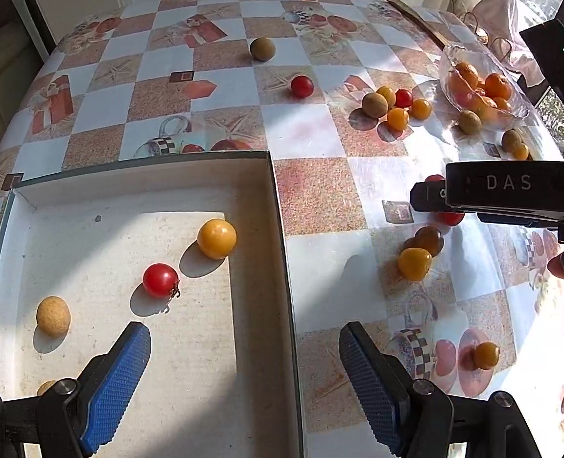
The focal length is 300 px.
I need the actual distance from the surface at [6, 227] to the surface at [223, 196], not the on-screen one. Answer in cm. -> Best guess: 18 cm.
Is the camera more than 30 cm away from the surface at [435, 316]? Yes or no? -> no
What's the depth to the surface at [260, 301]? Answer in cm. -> Close to 19 cm.
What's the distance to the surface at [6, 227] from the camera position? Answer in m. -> Roughly 0.16 m from the viewpoint.
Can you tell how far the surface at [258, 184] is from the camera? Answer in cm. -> Approximately 22 cm.
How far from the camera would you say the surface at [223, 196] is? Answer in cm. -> About 22 cm.
